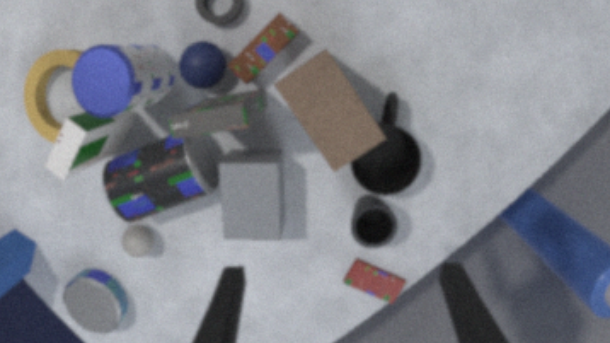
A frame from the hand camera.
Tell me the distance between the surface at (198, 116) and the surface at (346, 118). Approx. 12.1 centimetres.
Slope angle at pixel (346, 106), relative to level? Approx. 0°.
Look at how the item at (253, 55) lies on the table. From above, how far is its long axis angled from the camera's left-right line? Approx. 45°.
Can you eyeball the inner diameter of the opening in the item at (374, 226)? Approx. 3.9 centimetres.
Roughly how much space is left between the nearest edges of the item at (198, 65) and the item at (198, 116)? Approx. 1.1 centimetres.
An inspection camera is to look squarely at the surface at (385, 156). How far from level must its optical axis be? Approx. 90°.
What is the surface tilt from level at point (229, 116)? Approx. 1°.
